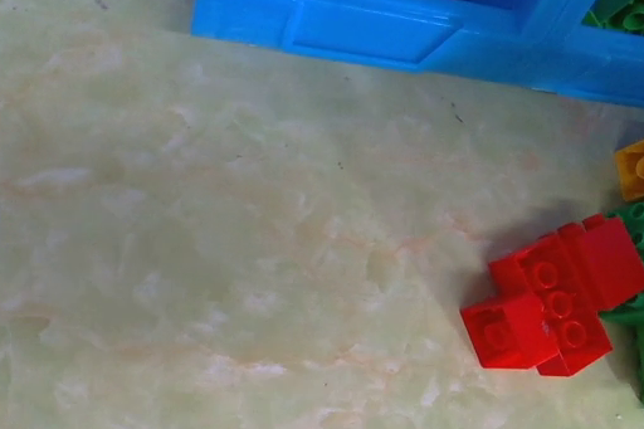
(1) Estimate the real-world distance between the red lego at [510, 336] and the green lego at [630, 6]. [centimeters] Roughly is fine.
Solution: 22 cm
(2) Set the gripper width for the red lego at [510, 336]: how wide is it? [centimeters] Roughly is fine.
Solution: 3 cm
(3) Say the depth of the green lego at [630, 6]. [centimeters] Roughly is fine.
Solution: 29 cm
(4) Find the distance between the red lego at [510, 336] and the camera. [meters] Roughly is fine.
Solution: 0.22 m
